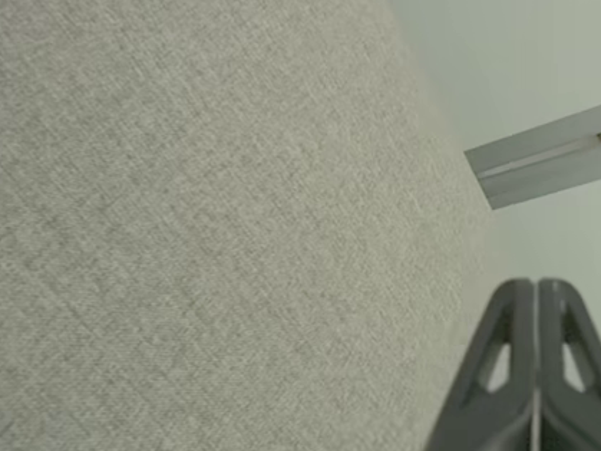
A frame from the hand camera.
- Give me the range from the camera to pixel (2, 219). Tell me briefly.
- From the viewpoint of this photo, pixel (2, 219) is 18.6 cm away.
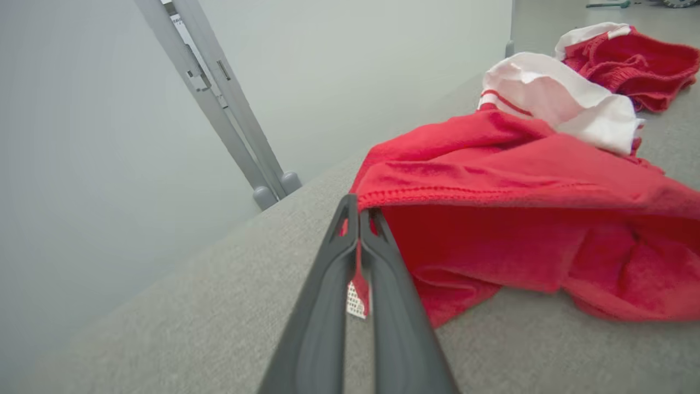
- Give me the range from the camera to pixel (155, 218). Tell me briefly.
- From the viewpoint of this photo, pixel (155, 218) is 51.5 cm away.
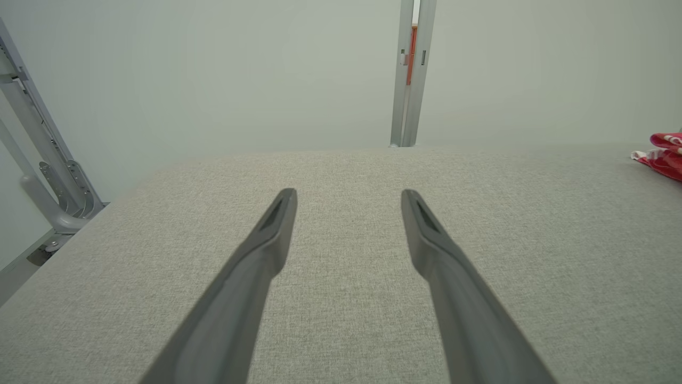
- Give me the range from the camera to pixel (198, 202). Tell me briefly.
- From the viewpoint of this photo, pixel (198, 202) is 33.8 cm away.
